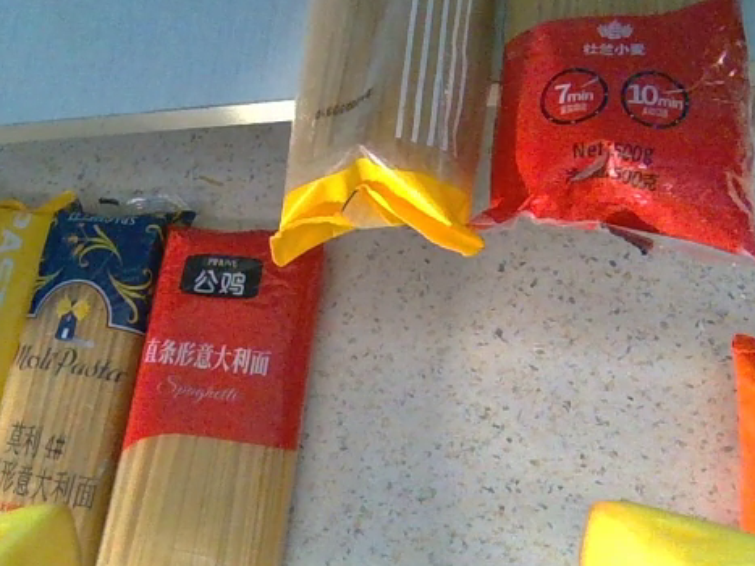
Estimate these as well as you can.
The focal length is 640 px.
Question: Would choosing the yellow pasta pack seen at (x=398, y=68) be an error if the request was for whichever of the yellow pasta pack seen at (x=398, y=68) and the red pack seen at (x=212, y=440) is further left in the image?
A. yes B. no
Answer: A

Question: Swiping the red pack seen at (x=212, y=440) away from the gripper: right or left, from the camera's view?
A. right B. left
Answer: B

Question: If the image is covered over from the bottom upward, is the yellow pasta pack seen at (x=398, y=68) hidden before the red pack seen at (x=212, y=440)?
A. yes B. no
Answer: B

